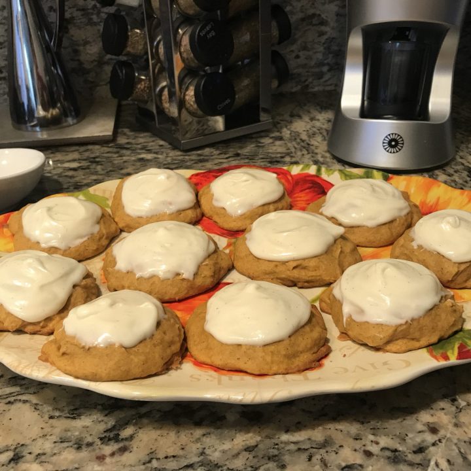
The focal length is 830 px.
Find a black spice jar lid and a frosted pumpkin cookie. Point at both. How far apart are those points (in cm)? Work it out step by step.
Black spice jar lid: pixel (211, 42), depth ≈ 64.5 cm
Frosted pumpkin cookie: pixel (257, 330), depth ≈ 47.3 cm
Difference in the image plane ≈ 20.7 cm
Depth difference = 64.5 − 47.3 = 17.2 cm
Distance = √(difference in the image plane² + depth difference²) = √(20.7² + 17.2²) = 26.9 cm
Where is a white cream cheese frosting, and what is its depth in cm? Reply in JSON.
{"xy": [387, 291], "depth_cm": 48.5}
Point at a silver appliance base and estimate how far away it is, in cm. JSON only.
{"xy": [390, 142], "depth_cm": 65.7}
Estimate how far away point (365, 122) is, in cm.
66.1
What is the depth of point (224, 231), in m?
0.60
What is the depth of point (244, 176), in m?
0.61
